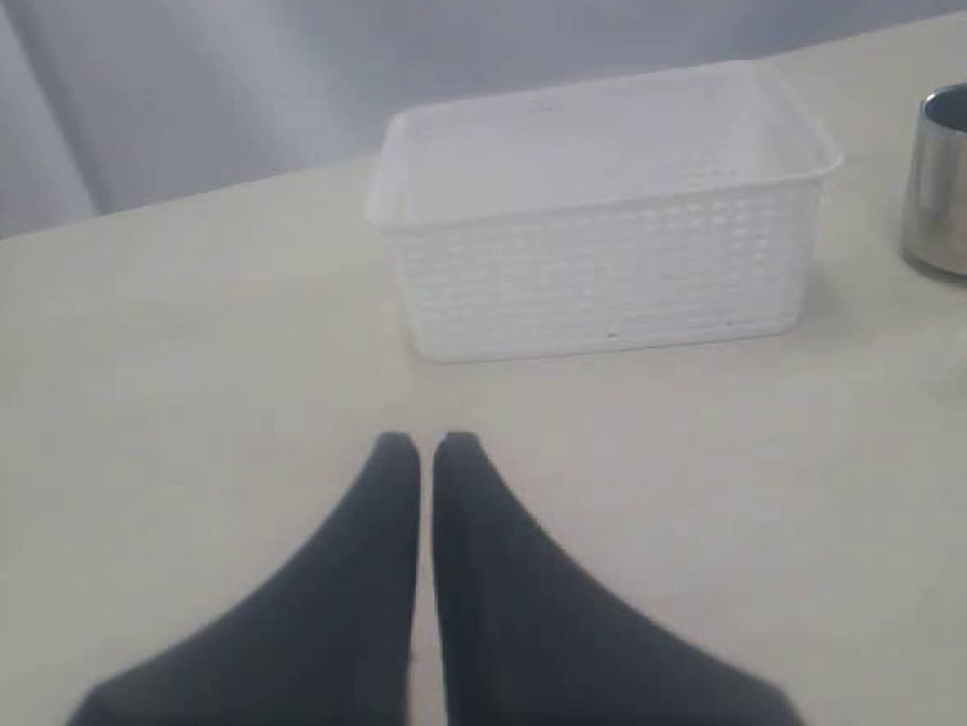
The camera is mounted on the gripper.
I'm wondering whether the white basket located at 600,227 is less wide than 30cm.
yes
The steel cup located at 939,180 and the white basket located at 600,227: distance? Use a full sentence.
A straight line from the steel cup located at 939,180 to the white basket located at 600,227 would be 16.6cm long.
Distance of the white basket located at 600,227 from the lens? Use a full sentence.
In camera coordinates, the white basket located at 600,227 has a depth of 36.9cm.
